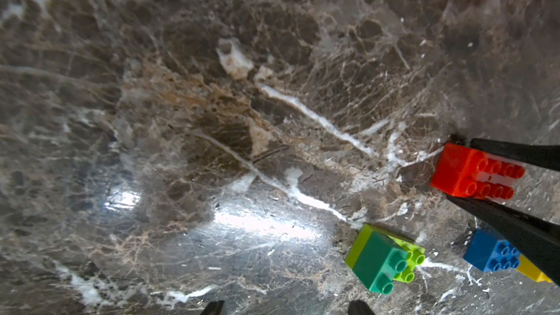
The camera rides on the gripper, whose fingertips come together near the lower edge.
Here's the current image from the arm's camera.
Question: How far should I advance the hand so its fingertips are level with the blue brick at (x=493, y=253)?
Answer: 9.6 cm

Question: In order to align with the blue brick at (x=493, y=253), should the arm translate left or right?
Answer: Right

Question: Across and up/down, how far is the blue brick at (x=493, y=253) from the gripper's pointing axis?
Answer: 18.6 cm to the right, 6.0 cm down

